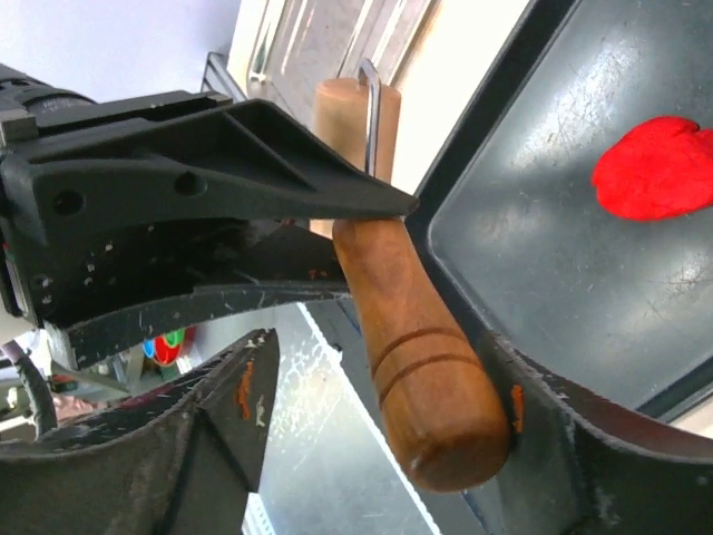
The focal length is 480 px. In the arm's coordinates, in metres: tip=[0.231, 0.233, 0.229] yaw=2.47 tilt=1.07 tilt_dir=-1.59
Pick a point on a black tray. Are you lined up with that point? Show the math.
Black tray: pixel (648, 307)
Spot straight below the gripper: (643, 282)
Error right in the image ≈ 0.004 m
Error up in the image ≈ -0.015 m
Image right, in the arm's axes = (cos(yaw), sin(yaw)) = (cos(2.47), sin(2.47)) = (-0.783, 0.622)
Image up, in the arm's axes = (-sin(yaw), cos(yaw)) = (-0.622, -0.783)
Move = error right × image right + error up × image up = 0.004 × (-0.783, 0.622) + (-0.015) × (-0.622, -0.783) = (0.006, 0.014) m
New position = tip + move = (0.231, 0.233) + (0.006, 0.014) = (0.237, 0.247) m
Distance to move = √(0.006² + 0.014²) = 0.015 m
Lined up (within 0.02 m)? 0.015 < 0.02, so yes
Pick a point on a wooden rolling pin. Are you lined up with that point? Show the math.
Wooden rolling pin: pixel (438, 400)
Spot straight below the gripper: (643, 282)
Error right in the image ≈ 0.042 m, ignoring height (the point only appears left of the landing spot because of the viewpoint)
Error up in the image ≈ -0.004 m
Image right, in the arm's axes = (cos(yaw), sin(yaw)) = (cos(2.47), sin(2.47)) = (-0.783, 0.622)
Image up, in the arm's axes = (-sin(yaw), cos(yaw)) = (-0.622, -0.783)
Move = error right × image right + error up × image up = 0.042 × (-0.783, 0.622) + (-0.004) × (-0.622, -0.783) = (-0.030, 0.029) m
New position = tip + move = (0.231, 0.233) + (-0.030, 0.029) = (0.201, 0.262) m
Distance to move = √((-0.030)² + 0.029²) = 0.042 m
Lined up (within 0.02 m)? 0.042 ≥ 0.02, so no
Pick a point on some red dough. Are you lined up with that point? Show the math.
Red dough: pixel (661, 177)
Spot straight below the gripper: (643, 282)
Error right in the image ≈ 0.011 m
Error up in the image ≈ 0.063 m
Image right, in the arm's axes = (cos(yaw), sin(yaw)) = (cos(2.47), sin(2.47)) = (-0.783, 0.622)
Image up, in the arm's axes = (-sin(yaw), cos(yaw)) = (-0.622, -0.783)
Move = error right × image right + error up × image up = 0.011 × (-0.783, 0.622) + 0.063 × (-0.622, -0.783) = (-0.048, -0.042) m
New position = tip + move = (0.231, 0.233) + (-0.048, -0.042) = (0.183, 0.191) m
Distance to move = √((-0.048)² + (-0.042)²) = 0.064 m
Lined up (within 0.02 m)? 0.064 ≥ 0.02, so no
